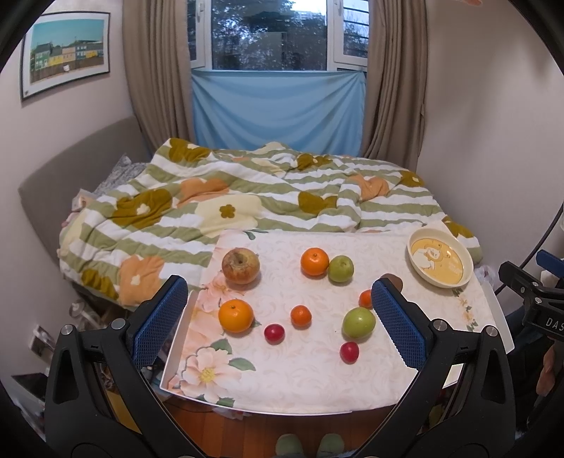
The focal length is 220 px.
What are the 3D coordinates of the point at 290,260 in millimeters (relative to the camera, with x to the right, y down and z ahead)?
(21, 97, 462)

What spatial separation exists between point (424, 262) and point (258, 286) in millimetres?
387

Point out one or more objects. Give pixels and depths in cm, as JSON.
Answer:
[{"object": "small red cherry-like fruit", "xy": [349, 351], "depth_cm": 27.4}, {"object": "white floral tablecloth", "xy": [299, 373], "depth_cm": 26.8}]

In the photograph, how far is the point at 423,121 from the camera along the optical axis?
1180 mm

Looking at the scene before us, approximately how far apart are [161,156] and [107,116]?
0.62m

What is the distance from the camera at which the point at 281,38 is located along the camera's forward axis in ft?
3.83

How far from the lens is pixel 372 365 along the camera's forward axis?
26.5 centimetres

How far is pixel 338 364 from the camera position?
0.28 metres

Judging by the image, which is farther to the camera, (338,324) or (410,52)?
(410,52)

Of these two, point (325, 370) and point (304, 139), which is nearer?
point (325, 370)

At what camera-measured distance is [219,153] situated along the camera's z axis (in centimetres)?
137.0

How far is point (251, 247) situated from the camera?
1.616 ft

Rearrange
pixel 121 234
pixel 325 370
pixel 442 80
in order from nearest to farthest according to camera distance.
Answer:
pixel 325 370 < pixel 121 234 < pixel 442 80

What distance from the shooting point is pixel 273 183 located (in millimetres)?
1043

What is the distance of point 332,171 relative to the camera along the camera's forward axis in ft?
3.90

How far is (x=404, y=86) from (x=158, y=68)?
5.567ft

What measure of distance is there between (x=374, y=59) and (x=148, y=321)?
159.9 cm

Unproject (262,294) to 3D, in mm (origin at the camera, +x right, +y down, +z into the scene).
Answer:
(-35, 149, 394)
